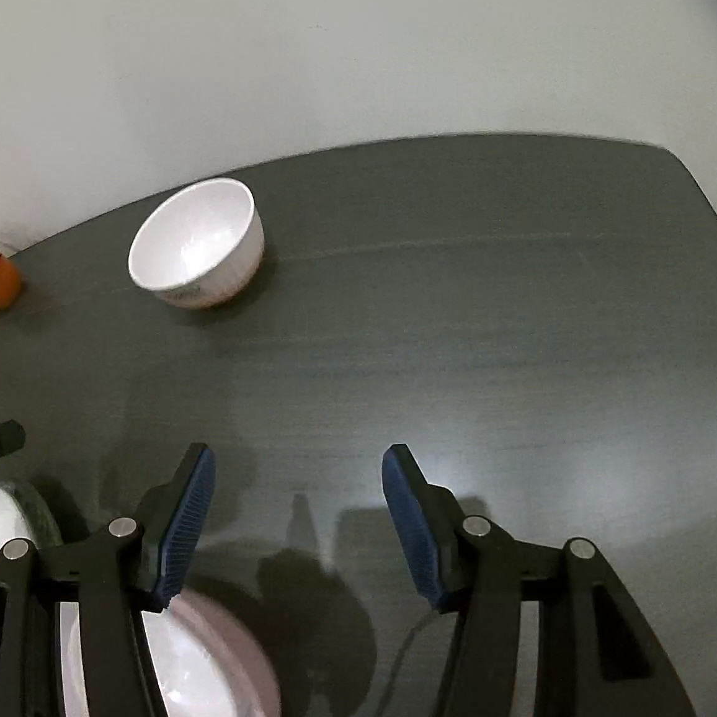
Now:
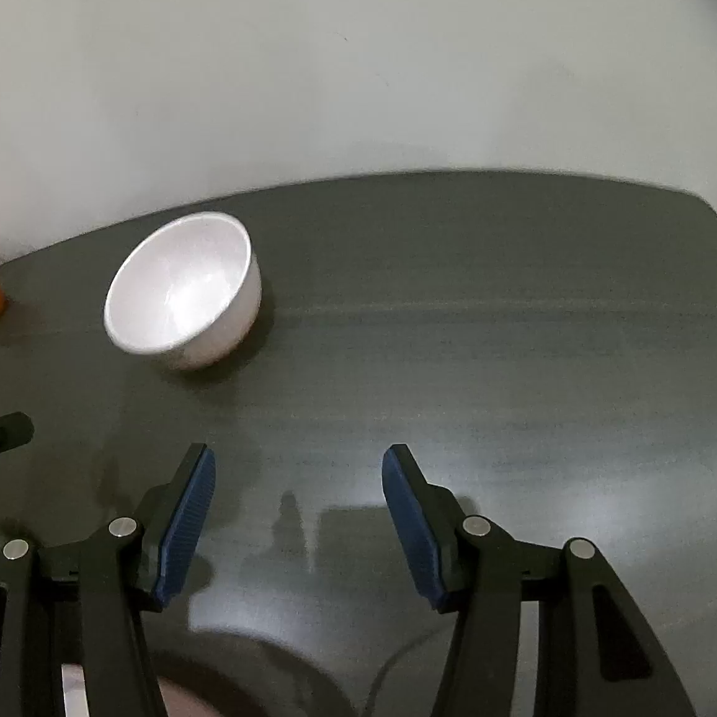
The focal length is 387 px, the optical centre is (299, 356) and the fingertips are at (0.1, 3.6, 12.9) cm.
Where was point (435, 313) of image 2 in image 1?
[420, 252]
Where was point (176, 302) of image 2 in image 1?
[190, 251]
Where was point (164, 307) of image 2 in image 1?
[180, 255]
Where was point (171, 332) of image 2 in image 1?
[186, 273]
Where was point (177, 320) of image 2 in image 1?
[191, 265]
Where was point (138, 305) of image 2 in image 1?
[157, 254]
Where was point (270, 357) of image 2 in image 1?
[273, 297]
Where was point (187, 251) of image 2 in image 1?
[198, 211]
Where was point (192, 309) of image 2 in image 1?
[204, 260]
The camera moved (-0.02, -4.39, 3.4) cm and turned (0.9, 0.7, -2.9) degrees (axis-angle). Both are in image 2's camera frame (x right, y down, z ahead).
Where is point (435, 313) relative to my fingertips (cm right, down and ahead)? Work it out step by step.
Match in image 1: (420, 252)
Lens distortion: too large to triangulate
Depth by eye ≈ 24.6 cm
Right of the camera ≈ 9.1 cm
Down from the camera ≈ -2.9 cm
From the fingertips = (right, down, depth) − fingertips = (9.1, -2.9, 24.6) − (0.1, 3.6, 12.9) = (9.0, -6.5, 11.7) cm
Between the fingers? no
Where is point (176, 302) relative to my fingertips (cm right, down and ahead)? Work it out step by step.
Match in image 1: (190, 251)
Lens distortion: too large to triangulate
Depth by eye ≈ 29.1 cm
Right of the camera ≈ -9.7 cm
Down from the camera ≈ -4.3 cm
From the fingertips = (right, down, depth) − fingertips = (-9.7, -4.3, 29.1) − (0.1, 3.6, 12.9) = (-9.8, -7.9, 16.2) cm
Between the fingers? no
